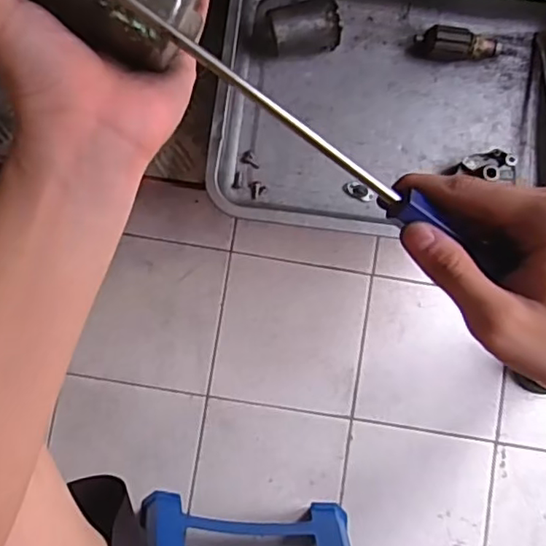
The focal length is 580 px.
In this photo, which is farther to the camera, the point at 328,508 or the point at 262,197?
the point at 328,508

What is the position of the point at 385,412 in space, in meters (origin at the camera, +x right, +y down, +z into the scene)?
(0.152, 0.189, 0.823)

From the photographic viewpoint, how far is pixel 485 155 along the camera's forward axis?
2.057 ft

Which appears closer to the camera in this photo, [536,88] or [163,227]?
[536,88]

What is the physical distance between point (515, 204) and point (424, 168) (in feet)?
1.30

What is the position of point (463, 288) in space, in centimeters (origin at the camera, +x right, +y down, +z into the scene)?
(8.3, 0.6, 26.2)

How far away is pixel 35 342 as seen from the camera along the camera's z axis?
9.53 inches

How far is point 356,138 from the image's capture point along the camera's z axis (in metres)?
0.62

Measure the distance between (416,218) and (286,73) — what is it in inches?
16.03

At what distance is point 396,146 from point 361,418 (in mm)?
382

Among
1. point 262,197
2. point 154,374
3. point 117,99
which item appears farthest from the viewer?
point 154,374

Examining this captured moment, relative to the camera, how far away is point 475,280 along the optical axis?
0.26 metres

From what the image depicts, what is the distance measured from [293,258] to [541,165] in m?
0.33

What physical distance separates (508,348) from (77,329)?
0.616 feet

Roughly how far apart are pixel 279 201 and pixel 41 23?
40.6 centimetres

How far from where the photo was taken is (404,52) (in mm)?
646

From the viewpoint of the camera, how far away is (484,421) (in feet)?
2.76

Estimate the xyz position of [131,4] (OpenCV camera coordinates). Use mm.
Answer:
(-59, -112, 230)

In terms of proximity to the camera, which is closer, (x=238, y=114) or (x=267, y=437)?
(x=238, y=114)

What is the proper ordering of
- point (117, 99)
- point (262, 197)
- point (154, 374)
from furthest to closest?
1. point (154, 374)
2. point (262, 197)
3. point (117, 99)

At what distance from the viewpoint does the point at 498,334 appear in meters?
0.26

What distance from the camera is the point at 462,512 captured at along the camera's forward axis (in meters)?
0.83

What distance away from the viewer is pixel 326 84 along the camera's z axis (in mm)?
630
